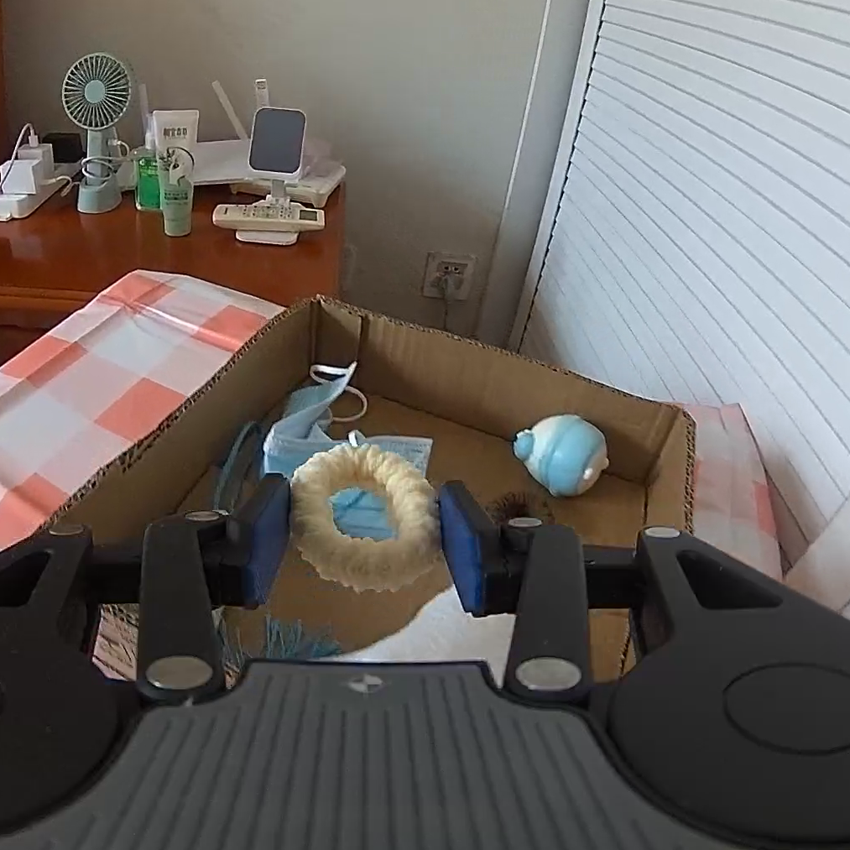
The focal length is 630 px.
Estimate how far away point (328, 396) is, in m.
0.344
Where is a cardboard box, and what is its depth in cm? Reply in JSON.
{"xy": [468, 394], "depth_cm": 39.4}
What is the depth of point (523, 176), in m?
0.976
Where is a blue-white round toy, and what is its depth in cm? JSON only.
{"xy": [561, 451], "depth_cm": 33.8}
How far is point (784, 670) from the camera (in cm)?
5.0
